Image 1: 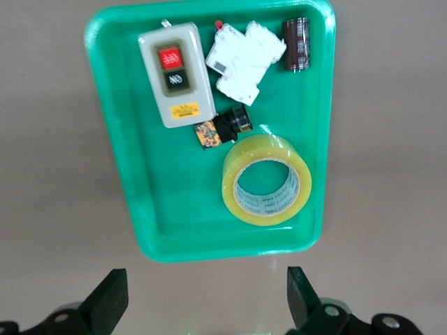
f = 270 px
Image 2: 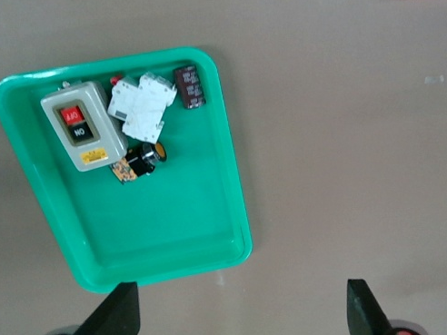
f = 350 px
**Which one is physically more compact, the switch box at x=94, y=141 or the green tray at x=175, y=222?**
switch box

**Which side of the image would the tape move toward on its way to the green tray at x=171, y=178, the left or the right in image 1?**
left

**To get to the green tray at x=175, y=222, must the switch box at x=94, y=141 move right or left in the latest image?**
right

